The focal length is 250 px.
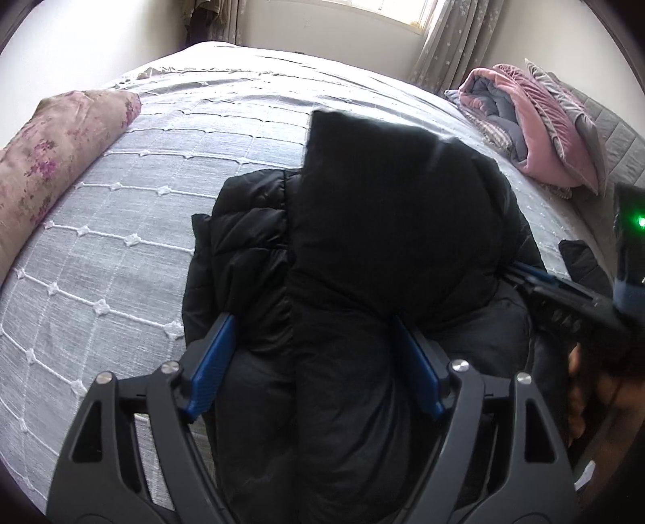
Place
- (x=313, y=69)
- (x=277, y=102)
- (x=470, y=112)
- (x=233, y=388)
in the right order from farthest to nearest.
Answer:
1. (x=470, y=112)
2. (x=313, y=69)
3. (x=277, y=102)
4. (x=233, y=388)

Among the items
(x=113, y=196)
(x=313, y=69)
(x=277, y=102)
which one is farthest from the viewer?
(x=313, y=69)

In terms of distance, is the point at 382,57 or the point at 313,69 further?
the point at 382,57

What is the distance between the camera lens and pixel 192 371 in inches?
2.67

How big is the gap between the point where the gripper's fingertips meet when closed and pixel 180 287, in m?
0.106

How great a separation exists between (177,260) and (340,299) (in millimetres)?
143

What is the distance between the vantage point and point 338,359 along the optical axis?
9.6 centimetres

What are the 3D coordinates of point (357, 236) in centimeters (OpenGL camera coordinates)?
(1.9, 0.8, -10.5)

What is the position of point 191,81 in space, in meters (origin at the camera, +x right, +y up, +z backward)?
(-0.309, 0.446, -0.461)

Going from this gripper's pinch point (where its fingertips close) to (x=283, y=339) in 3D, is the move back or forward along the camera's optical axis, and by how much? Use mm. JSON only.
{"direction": "back", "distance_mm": 29}

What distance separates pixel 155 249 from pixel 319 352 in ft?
0.542

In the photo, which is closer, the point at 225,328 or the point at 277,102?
the point at 225,328

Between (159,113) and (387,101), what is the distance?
0.595 m

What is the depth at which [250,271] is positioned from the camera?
0.103m

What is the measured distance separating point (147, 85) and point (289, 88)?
40.4 cm

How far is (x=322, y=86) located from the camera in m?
0.553

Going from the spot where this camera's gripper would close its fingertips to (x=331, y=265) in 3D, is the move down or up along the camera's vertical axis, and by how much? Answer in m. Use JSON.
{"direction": "up", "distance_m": 0.031}

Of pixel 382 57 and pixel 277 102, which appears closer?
pixel 277 102

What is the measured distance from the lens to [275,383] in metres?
0.094

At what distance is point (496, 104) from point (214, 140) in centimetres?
112.1

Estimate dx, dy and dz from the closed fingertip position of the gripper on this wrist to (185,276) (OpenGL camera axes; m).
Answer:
(-0.098, 0.018, -0.042)

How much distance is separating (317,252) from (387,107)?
0.621 m

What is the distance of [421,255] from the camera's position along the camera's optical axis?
4.21 inches

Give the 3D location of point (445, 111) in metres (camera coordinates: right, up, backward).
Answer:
(0.554, 0.597, -0.792)

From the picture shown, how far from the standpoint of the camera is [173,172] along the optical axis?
240 millimetres

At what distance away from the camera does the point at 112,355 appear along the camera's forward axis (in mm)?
121

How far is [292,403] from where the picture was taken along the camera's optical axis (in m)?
0.092
